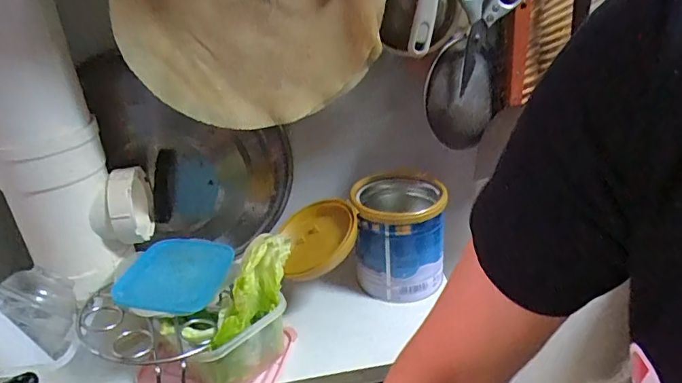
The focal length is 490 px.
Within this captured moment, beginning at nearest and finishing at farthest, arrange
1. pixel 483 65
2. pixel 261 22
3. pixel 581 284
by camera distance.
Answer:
1. pixel 581 284
2. pixel 261 22
3. pixel 483 65

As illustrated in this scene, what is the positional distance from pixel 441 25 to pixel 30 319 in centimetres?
55.8

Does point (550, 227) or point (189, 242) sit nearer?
point (550, 227)

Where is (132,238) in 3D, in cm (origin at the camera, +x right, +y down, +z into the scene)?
(-24.9, 5.5, 58.0)

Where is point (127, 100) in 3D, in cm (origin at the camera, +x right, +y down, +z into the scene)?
(-25.6, -10.9, 58.3)

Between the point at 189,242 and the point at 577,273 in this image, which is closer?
the point at 577,273

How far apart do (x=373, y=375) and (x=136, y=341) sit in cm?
27.1

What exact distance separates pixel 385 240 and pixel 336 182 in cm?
17.8

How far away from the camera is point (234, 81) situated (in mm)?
537

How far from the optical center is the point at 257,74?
53.4 centimetres

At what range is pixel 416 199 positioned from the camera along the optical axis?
74.1 centimetres

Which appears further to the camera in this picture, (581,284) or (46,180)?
(46,180)

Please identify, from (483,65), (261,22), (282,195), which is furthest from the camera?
(282,195)

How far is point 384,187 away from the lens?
0.72 meters

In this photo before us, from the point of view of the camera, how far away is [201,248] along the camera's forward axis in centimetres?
64.0

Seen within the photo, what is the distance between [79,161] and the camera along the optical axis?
53.3cm

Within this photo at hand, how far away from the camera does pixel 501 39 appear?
1.911 ft

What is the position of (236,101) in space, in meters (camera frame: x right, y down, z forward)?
(-0.117, -0.100, 0.541)

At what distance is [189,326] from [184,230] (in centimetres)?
19.0

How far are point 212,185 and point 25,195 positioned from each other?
21.7cm

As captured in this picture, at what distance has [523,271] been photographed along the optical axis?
27.4 centimetres

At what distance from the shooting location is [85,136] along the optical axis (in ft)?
1.75

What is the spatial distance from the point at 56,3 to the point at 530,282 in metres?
0.51
